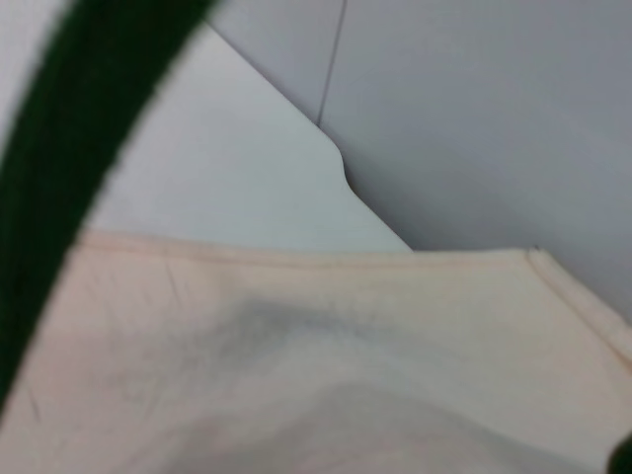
3D distance between point (603, 111) and point (475, 64) = 8 cm.
point (289, 48) distance from viewpoint = 50 cm.
straight-line distance point (276, 207) to point (552, 447) = 22 cm.
farther from camera (point (230, 91) vs point (475, 64)) = Point (230, 91).
